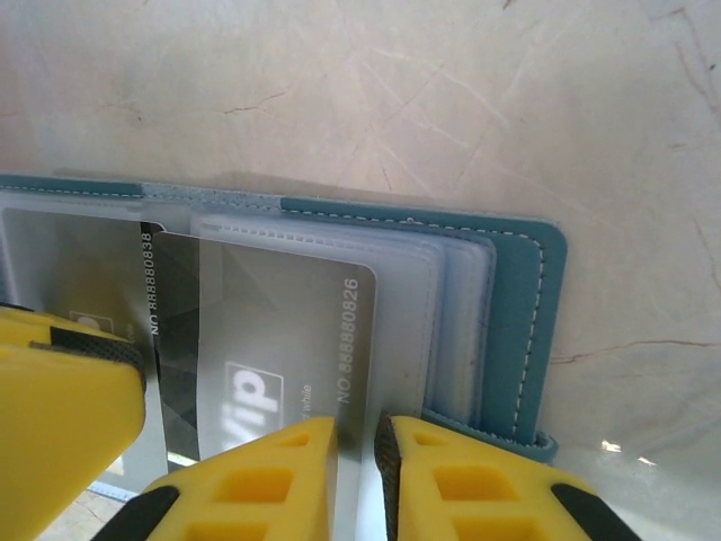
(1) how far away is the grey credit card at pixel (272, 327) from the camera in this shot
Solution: 9.4 cm
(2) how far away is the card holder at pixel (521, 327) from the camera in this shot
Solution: 8.2 cm
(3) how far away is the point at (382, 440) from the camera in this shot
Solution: 8.7 cm
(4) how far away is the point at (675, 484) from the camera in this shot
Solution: 8.2 cm
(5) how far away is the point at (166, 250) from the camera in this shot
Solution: 10.2 cm
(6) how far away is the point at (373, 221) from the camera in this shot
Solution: 9.1 cm
